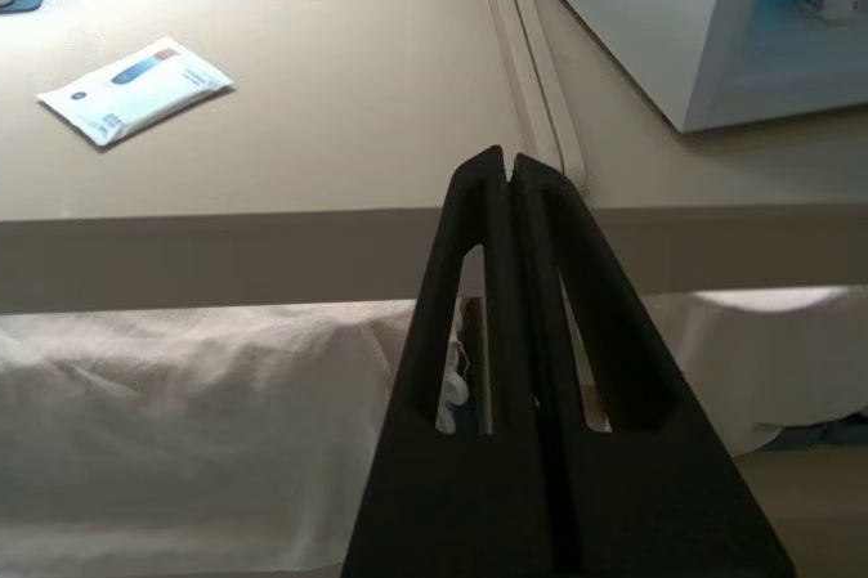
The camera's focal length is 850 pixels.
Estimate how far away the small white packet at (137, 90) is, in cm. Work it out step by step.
True span ≈ 11.8 cm
Edges: (70, 122), (204, 60)
Span in pixels = √((204 - 70)² + (122 - 60)²) = 148 px
Depth = focal length × true span / span in pixels = 850 × 11.8 / 148 = 67.8 cm
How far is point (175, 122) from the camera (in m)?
0.653
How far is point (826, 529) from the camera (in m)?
0.978
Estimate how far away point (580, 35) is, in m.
0.765
